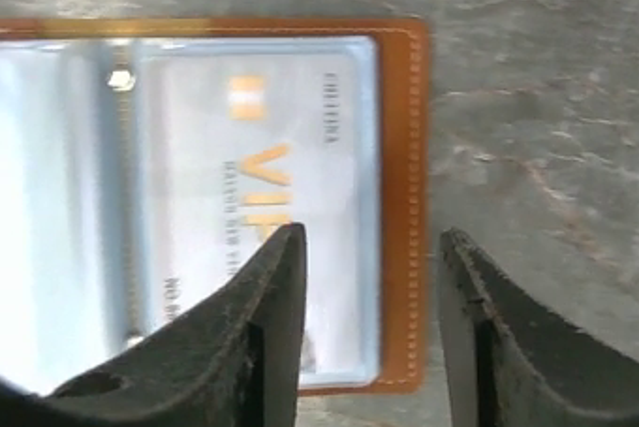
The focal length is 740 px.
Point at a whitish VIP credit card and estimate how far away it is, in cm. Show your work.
Location: (260, 126)
Opposite edges: (145, 211), (378, 211)
Apparent span = 378 − 145 = 233 px
Real span ≈ 6.1 cm
Distance from the camera = focal length × real span / apparent span = 740 × 6.1 / 233 = 19.4 cm
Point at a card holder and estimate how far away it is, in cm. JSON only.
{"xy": [38, 187], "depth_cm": 18.9}
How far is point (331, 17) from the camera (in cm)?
20.0
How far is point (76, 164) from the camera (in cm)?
19.0
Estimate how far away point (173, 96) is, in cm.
19.0
